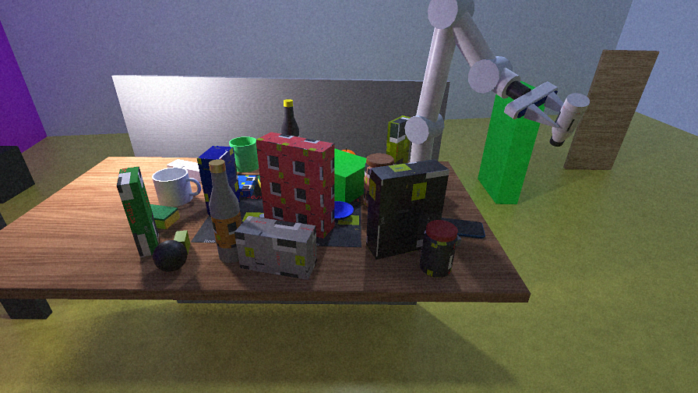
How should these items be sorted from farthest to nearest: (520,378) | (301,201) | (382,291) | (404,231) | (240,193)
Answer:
(520,378) → (240,193) → (301,201) → (404,231) → (382,291)

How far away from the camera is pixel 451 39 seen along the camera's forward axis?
91.9 cm

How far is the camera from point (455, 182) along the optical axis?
118.3cm

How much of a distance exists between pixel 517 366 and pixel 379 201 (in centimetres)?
133.2

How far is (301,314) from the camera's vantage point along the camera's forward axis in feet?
6.058

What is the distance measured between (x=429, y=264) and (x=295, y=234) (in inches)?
11.37

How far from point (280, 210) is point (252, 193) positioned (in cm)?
21.4

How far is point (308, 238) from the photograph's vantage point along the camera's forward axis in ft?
2.391

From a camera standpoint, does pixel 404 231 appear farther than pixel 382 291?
Yes

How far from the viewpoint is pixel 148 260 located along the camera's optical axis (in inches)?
31.81

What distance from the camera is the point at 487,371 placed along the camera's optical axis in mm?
1585

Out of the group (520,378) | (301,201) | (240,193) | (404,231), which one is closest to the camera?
(404,231)

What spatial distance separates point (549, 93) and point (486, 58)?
0.173 m

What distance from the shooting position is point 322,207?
0.846 meters

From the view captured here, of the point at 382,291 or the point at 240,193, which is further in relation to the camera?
the point at 240,193

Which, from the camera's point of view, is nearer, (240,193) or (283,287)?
(283,287)

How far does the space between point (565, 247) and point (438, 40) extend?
2.043 metres

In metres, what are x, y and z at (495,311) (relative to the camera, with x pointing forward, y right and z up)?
(1.891, 0.768, -0.604)

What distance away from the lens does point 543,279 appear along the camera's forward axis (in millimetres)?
2116

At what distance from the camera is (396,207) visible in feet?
2.532

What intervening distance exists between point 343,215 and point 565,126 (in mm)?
567

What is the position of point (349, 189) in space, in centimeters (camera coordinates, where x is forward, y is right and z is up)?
(102.2, 0.1, 2.1)

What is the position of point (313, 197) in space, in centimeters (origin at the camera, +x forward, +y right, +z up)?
(84.5, -8.3, -0.3)
